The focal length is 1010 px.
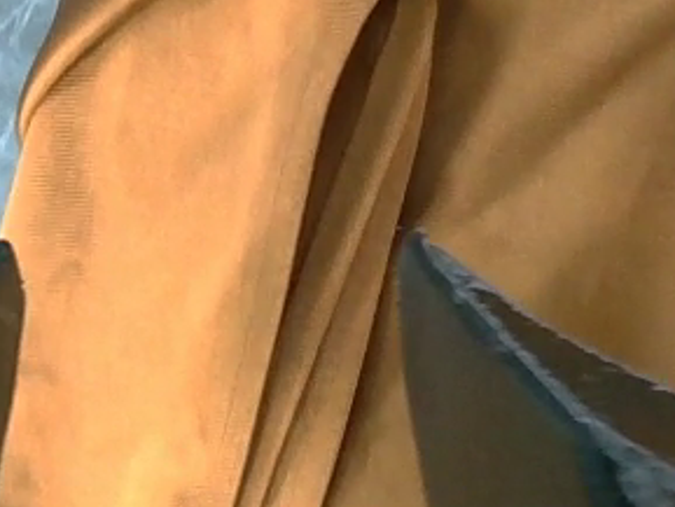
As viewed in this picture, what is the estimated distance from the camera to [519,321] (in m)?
0.115

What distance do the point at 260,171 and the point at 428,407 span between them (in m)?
0.070

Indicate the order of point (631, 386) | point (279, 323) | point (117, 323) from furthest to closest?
1. point (117, 323)
2. point (279, 323)
3. point (631, 386)

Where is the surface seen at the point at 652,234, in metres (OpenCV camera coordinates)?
(0.054, -0.004, 0.184)

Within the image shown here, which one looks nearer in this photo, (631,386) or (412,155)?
(631,386)

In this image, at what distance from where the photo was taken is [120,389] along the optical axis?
0.707 feet

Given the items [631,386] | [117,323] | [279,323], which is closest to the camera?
[631,386]

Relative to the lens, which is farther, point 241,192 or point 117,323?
point 117,323

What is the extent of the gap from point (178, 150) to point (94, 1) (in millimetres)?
34

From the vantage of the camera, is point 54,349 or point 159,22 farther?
point 54,349

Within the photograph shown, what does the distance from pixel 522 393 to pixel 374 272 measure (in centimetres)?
10.6

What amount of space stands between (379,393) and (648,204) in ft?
0.202

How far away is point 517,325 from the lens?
0.372 ft

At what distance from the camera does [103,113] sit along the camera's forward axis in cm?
20.7

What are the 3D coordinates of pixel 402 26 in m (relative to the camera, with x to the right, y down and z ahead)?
(0.012, -0.042, 0.184)

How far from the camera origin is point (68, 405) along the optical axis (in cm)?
22.1

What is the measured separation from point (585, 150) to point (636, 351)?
0.036 meters

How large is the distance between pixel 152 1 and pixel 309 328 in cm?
7.1

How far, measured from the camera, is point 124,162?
0.681ft

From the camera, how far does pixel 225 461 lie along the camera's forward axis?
7.95 inches

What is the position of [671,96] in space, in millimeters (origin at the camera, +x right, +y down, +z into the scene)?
(57, -28, 181)

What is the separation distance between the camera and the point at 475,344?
0.355ft

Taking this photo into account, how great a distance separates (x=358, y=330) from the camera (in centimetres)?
20.0
